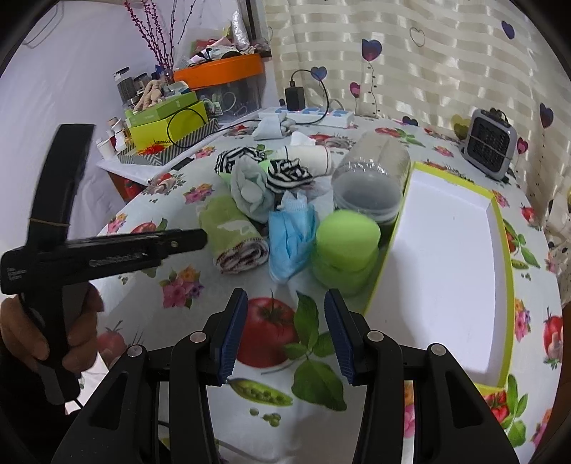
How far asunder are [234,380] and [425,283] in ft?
0.65

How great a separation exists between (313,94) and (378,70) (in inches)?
8.47

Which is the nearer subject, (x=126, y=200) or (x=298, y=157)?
(x=298, y=157)

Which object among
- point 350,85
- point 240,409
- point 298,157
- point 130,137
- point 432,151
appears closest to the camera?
point 240,409

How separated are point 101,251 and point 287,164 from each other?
214mm

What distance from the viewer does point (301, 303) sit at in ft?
0.63

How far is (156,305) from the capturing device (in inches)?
8.05

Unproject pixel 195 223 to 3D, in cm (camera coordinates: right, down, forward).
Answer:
(-12.3, -2.3, 28.7)

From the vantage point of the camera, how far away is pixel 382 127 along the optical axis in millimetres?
461

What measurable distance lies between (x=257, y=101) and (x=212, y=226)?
2.103 feet

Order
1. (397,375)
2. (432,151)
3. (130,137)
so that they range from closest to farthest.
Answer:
(397,375) < (432,151) < (130,137)

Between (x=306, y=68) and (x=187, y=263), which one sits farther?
(x=306, y=68)

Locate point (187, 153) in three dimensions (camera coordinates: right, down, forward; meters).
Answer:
(-0.237, -0.211, 0.474)

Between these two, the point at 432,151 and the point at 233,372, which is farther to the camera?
the point at 432,151

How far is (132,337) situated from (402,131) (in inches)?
25.71

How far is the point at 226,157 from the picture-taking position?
334 millimetres

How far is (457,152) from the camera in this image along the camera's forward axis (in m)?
0.37

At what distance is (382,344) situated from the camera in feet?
0.23

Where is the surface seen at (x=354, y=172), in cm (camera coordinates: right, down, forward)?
(7.4, -7.0, 21.6)

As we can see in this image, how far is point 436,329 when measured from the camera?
151mm

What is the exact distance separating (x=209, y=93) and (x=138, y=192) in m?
0.56

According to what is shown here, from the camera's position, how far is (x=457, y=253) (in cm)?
19.7

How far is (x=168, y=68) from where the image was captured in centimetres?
55.5
